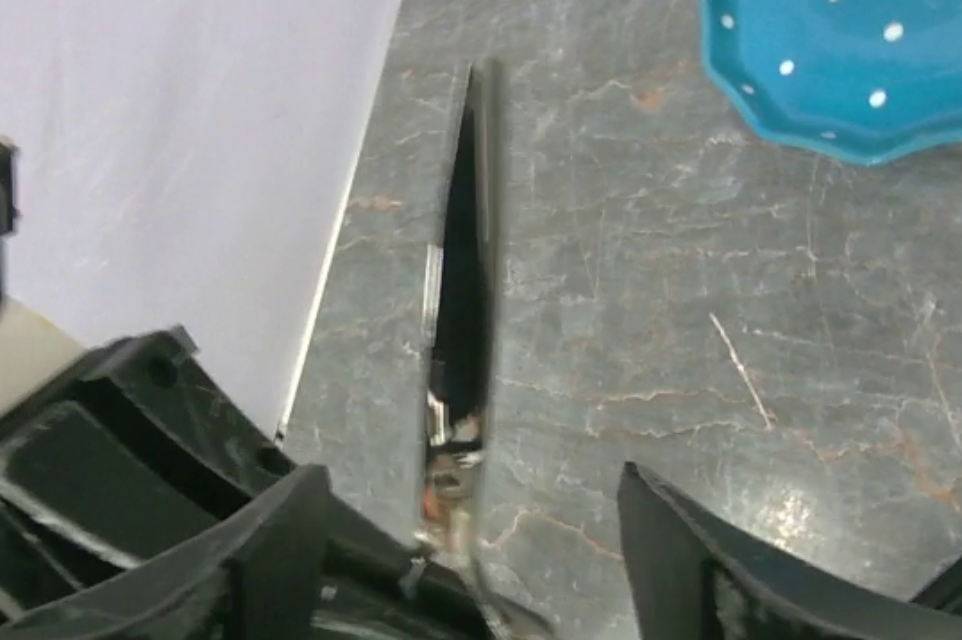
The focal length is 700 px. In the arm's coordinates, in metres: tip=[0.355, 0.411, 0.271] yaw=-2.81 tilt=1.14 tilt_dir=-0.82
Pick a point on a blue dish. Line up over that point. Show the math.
Blue dish: at (864, 58)
Spot straight below the gripper: (827, 465)
Error right in the image ≈ 0.033 m
Error up in the image ≈ 0.188 m
Image right, in the arm's axes = (cos(yaw), sin(yaw)) = (cos(-2.81), sin(-2.81)) = (-0.946, -0.326)
Image up, in the arm's axes = (-sin(yaw), cos(yaw)) = (0.326, -0.946)
Move = error right · image right + error up · image up = 0.033 · (-0.946, -0.326) + 0.188 · (0.326, -0.946) = (0.030, -0.189) m
Target = tip + move = (0.355, 0.411) + (0.030, -0.189) = (0.385, 0.222) m
Distance to move = √(0.030² + (-0.189)²) = 0.191 m
Lined up already (within 0.02 m)? 0.191 ≥ 0.02, so no
